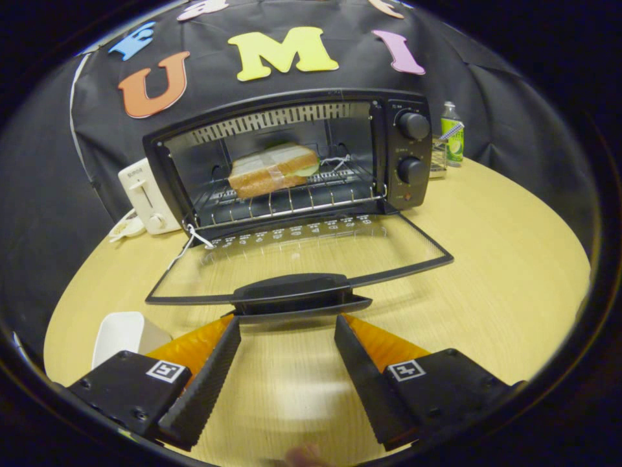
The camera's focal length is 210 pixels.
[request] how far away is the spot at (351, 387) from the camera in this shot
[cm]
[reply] Close to 11.1 centimeters.
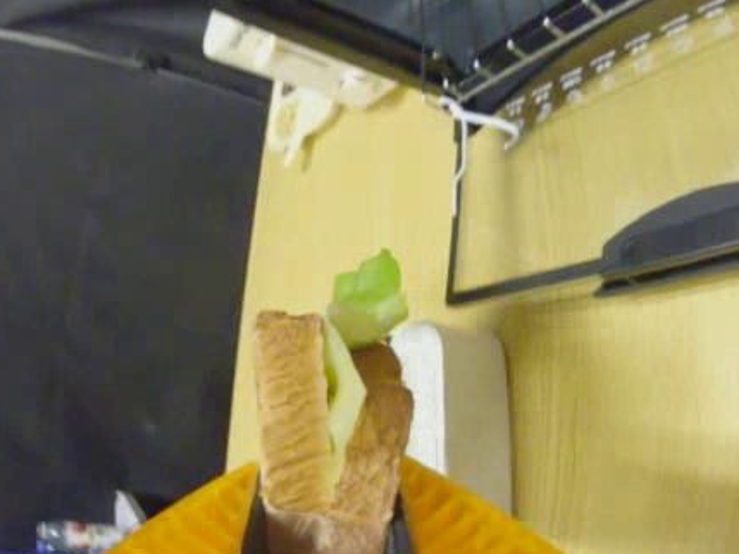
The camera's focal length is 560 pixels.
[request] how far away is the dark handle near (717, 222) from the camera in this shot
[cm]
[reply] Close to 20.7 centimeters.
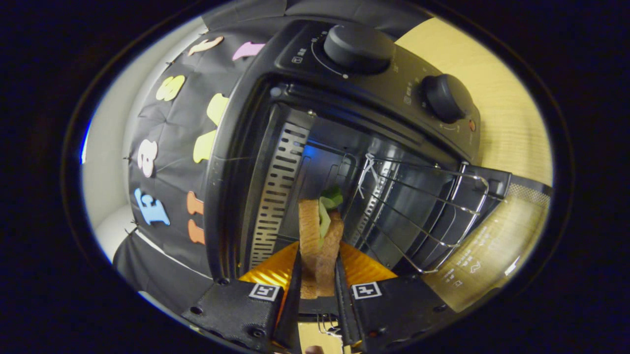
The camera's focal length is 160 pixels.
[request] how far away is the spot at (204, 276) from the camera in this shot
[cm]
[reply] Close to 61.1 centimeters.
